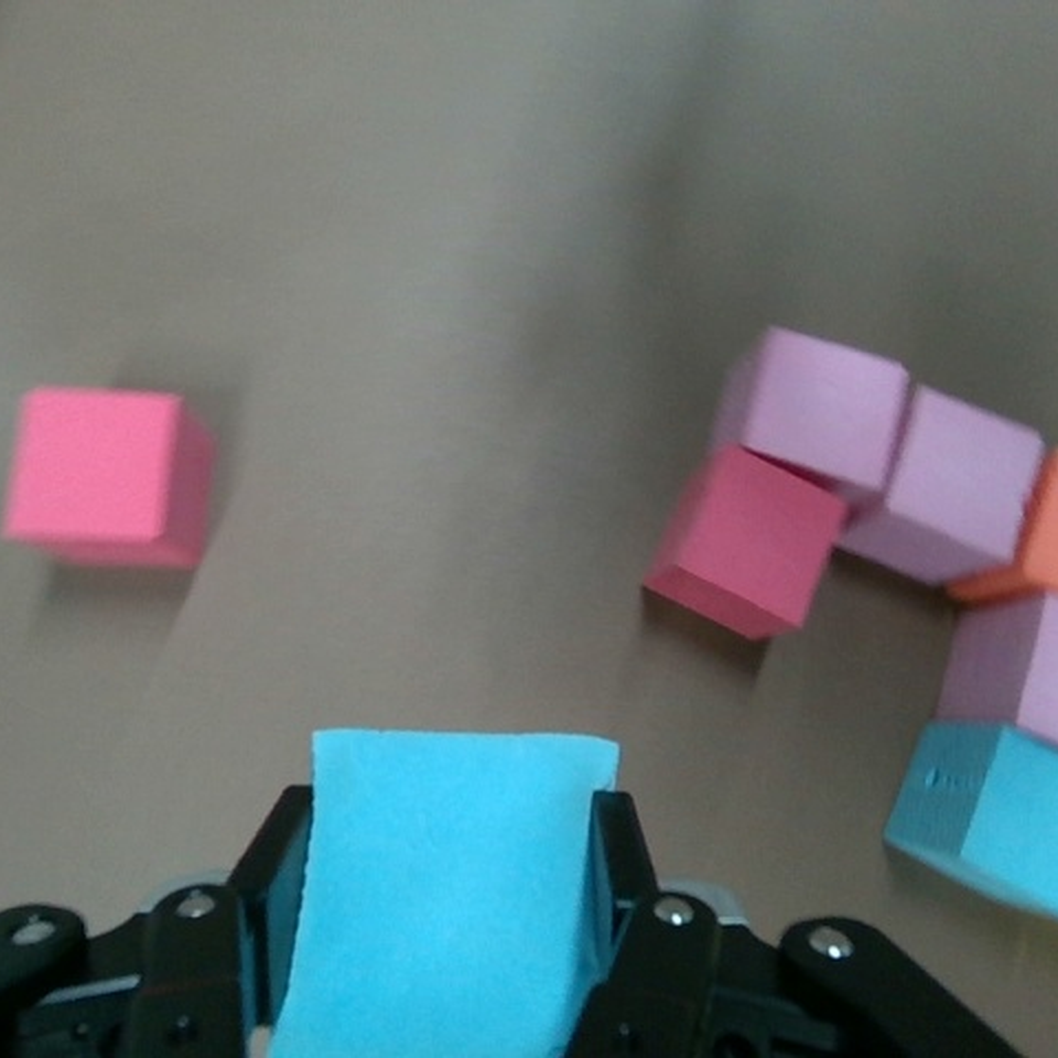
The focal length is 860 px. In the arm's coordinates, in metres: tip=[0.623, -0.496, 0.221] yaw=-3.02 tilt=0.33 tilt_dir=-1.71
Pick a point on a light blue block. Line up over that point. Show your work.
Light blue block: at (441, 880)
Going straight down, the gripper lands at: (455, 861)
Offset right in the picture ~ -0.003 m
Offset up in the picture ~ 0.000 m
Picture right, in the arm's axes = (cos(yaw), sin(yaw)) = (cos(-3.02), sin(-3.02)) = (-0.993, -0.121)
Picture up, in the arm's axes = (-sin(yaw), cos(yaw)) = (0.121, -0.993)
Move = offset right * picture right + offset up * picture up = -0.003 * (-0.993, -0.121) + 0.000 * (0.121, -0.993) = (0.003, 0.000) m
Target = tip + move = (0.623, -0.496) + (0.003, 0.000) = (0.626, -0.496) m
Length of the move = sqrt(0.003**2 + 0.000**2) = 0.003 m
Lined up before the move (within 0.02 m)? 0.003 < 0.02, so yes
